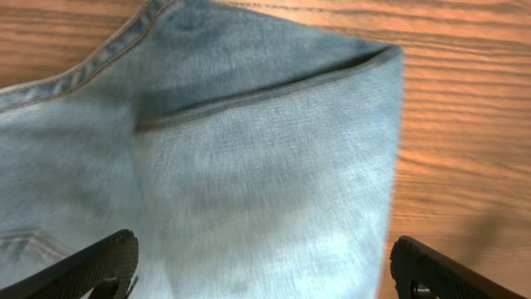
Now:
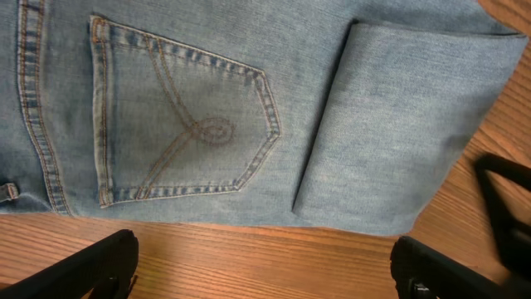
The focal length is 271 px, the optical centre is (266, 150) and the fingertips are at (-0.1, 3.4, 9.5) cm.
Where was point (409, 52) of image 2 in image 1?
[221, 144]
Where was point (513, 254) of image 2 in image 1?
out of view
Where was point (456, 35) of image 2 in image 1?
[276, 96]
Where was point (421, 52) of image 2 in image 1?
[238, 137]
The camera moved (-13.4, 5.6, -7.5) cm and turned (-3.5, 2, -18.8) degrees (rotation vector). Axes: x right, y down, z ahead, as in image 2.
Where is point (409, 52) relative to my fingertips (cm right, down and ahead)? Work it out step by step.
Match in image 1: (221, 144)
Lens distortion: small
With the camera's turn undone = (221, 144) rotated by (3.5, -2, 18.8) degrees = (218, 112)
Disparity in x = 218 − 409 = -191 px
Pixels from centre = 218 − 266 = -48 px
Depth = (focal length × move right − pixels from centre × move ahead) ÷ disparity = (271 × (-13.4) − (-48) × (-7.5)) ÷ (-191) = (-3631.4 − 360) ÷ (-191) = -3991.4 ÷ (-191) = 20.9 cm
Right of the camera ≈ 11.2 cm
Down from the camera ≈ -7.6 cm
Offset = (right, down, depth) − fingertips = (11.2, -7.6, 20.9) − (-0.1, 3.4, 9.5) = (11.3, -11.0, 11.4) cm
Between the fingers? no
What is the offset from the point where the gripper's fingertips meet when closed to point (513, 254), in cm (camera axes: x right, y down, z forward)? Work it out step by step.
Match in image 1: out of view, so can't triangulate
Depth ≈ 18.4 cm
Right of the camera ≈ 17.0 cm
Down from the camera ≈ 7.2 cm
Offset = (right, down, depth) − fingertips = (17.0, 7.2, 18.4) − (-0.1, 3.4, 9.5) = (17.1, 3.8, 8.9) cm
Between the fingers? no
